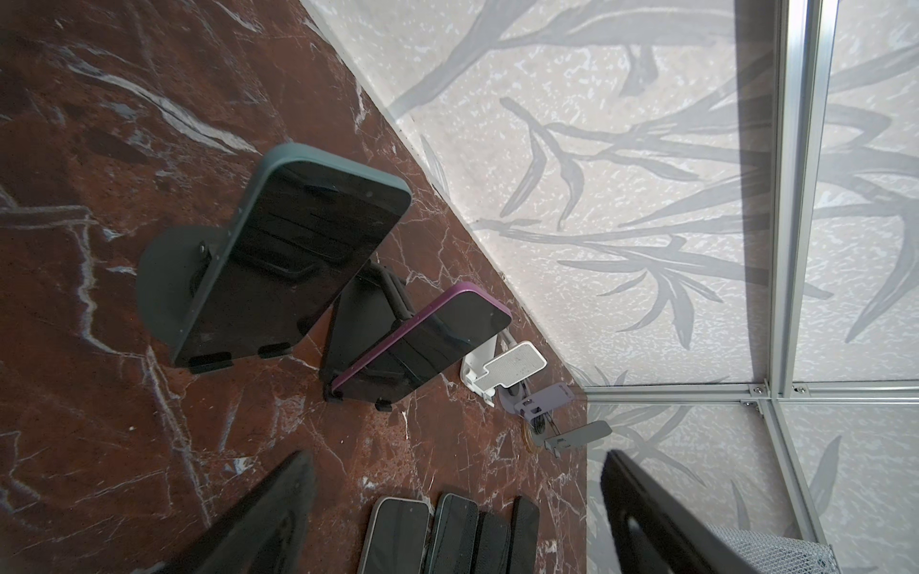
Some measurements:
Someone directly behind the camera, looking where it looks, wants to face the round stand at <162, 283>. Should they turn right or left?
Left
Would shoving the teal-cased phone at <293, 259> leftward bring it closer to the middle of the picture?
No
